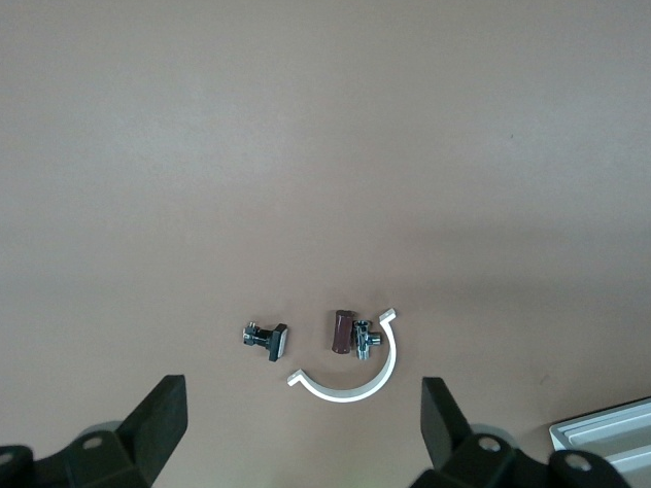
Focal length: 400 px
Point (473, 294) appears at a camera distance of 24 in.
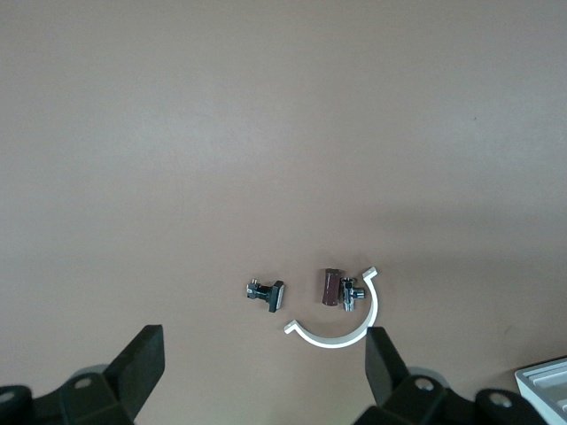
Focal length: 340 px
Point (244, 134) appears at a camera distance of 24 in.
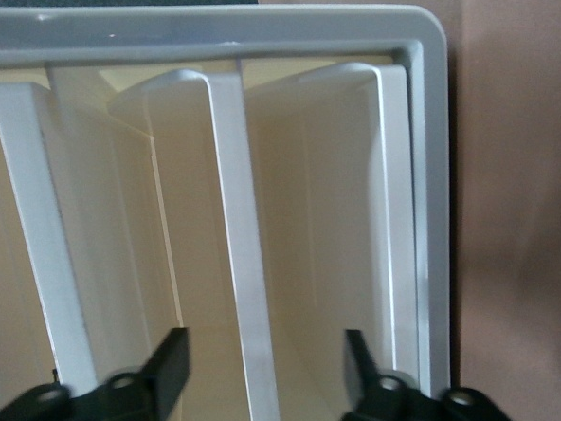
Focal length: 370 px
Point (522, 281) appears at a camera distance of 5 in.
